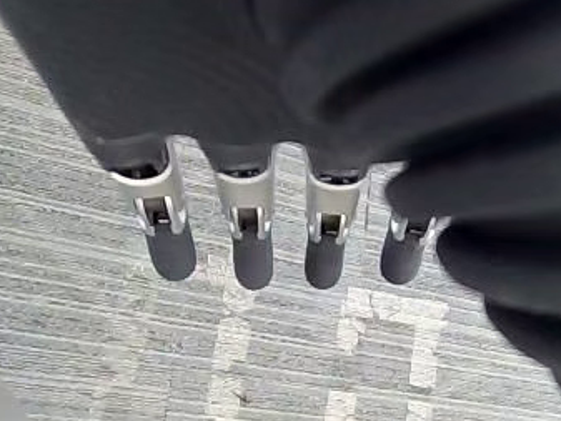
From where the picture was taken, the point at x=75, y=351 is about 57.3 cm away.
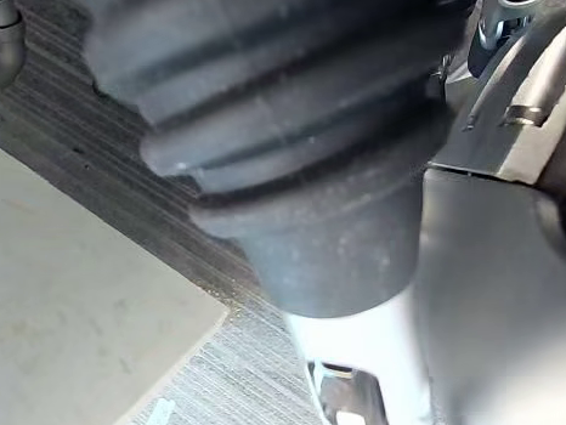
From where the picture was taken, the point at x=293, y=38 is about 4.5 cm away.
